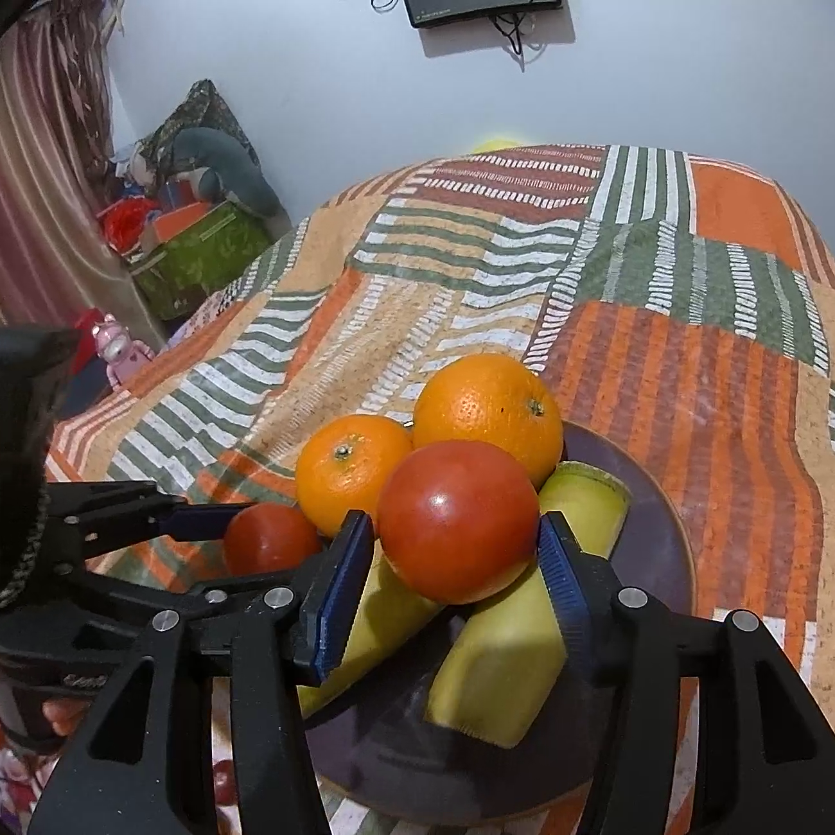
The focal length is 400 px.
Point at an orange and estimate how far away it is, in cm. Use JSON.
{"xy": [487, 398], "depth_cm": 15.1}
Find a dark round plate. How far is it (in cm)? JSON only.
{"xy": [372, 740], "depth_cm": 11.6}
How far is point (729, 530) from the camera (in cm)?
14.0
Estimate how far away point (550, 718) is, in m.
0.109
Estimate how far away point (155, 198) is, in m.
1.022
